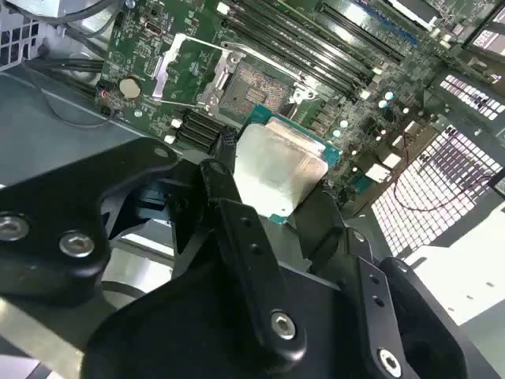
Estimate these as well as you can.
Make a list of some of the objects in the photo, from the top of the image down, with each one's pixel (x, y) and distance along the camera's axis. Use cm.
- black cable: [87, 13], 22.4 cm
- black RAM slot: [254, 21], 27.2 cm
- black RAM slot: [344, 23], 27.0 cm
- black RAM slot: [304, 26], 27.2 cm
- black cable: [72, 33], 29.6 cm
- black RAM slot: [319, 48], 28.4 cm
- black cable: [76, 65], 30.7 cm
- green motherboard: [353, 74], 29.5 cm
- metal CPU socket: [248, 88], 30.2 cm
- black cable: [87, 90], 32.6 cm

